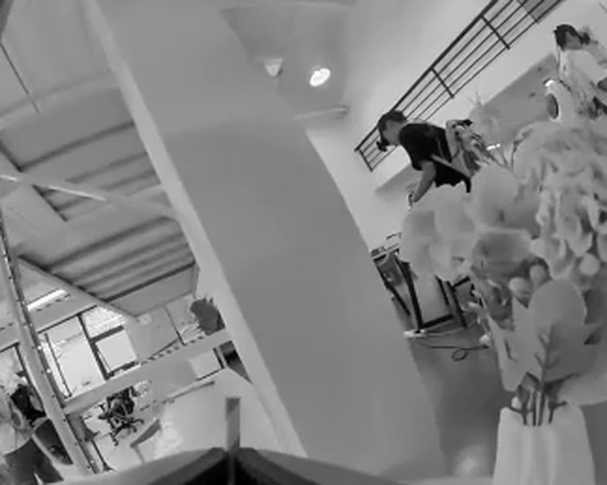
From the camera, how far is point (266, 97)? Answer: It's 53 centimetres away.
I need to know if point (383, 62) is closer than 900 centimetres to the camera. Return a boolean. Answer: true
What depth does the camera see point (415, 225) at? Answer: Close to 16 centimetres.
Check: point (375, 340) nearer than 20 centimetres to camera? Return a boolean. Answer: false
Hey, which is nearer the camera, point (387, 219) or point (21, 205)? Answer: Point (21, 205) sits closer.
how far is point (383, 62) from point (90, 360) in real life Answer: About 745 centimetres.
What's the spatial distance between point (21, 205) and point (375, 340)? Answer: They're about 291 centimetres apart.
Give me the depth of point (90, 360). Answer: The depth is 344 centimetres.
